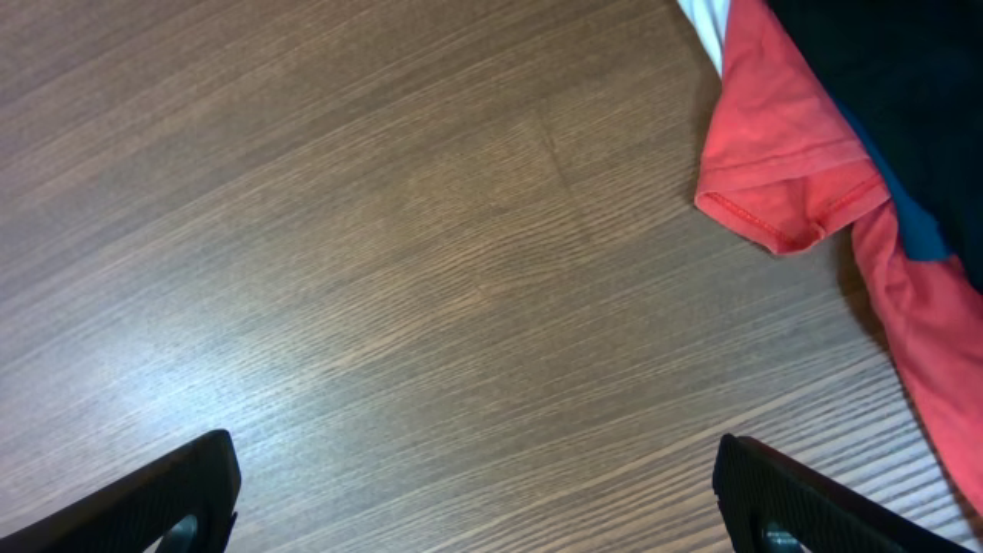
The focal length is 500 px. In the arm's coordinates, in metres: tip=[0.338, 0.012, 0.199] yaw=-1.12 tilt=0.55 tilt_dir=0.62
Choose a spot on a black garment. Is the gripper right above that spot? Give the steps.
Black garment: pixel (893, 51)
Spot straight below the gripper: (522, 370)
Error right in the picture ≈ 0.207 m
Error up in the picture ≈ 0.181 m
Picture right, in the arm's axes = (cos(yaw), sin(yaw)) = (cos(-1.12), sin(-1.12)) = (0.436, -0.900)
Picture up, in the arm's axes = (-sin(yaw), cos(yaw)) = (0.900, 0.436)
Move = error right × picture right + error up × picture up = 0.207 × (0.436, -0.900) + 0.181 × (0.900, 0.436) = (0.253, -0.107) m
Target = tip + move = (0.338, 0.012) + (0.253, -0.107) = (0.591, -0.095) m
Length of the move = √(0.253² + (-0.107)²) = 0.275 m
Lined up (within 0.02 m)? 0.275 ≥ 0.02, so no
